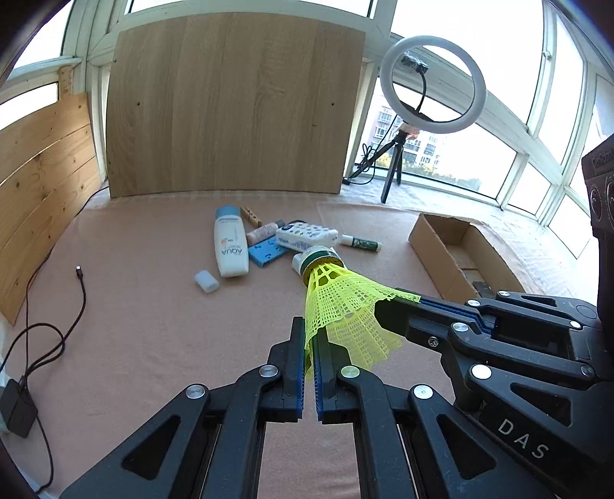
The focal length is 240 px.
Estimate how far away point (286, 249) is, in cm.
34.9
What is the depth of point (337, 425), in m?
0.18
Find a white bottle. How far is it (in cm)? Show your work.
Pixel: (229, 233)
Edge pixels: (214, 242), (246, 239)
Apparent size = √((246 − 214)² + (242 − 239)²) = 32 px
True size ≈ 4.5 cm
Distance from the camera = focal length × true size / apparent size = 240 × 4.5 / 32 = 33.8 cm
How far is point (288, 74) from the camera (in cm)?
36.1
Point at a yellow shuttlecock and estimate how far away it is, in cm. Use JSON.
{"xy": [342, 298], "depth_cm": 11.7}
